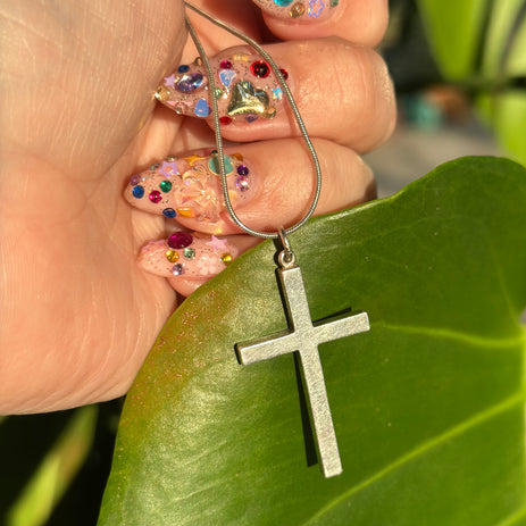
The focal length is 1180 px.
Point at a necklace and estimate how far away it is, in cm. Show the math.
Position in the image: (287, 270)
Edge pixels: (223, 22), (335, 472)
Apparent size = √((335 − 223)² + (472 − 22)²) = 464 px
Real size ≈ 7.8 cm
Distance from the camera = focal length × real size ÷ apparent size = 1180 × 7.8 ÷ 464 = 19.8 cm
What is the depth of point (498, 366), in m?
0.23
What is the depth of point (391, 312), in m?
0.21
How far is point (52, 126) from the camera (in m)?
0.20
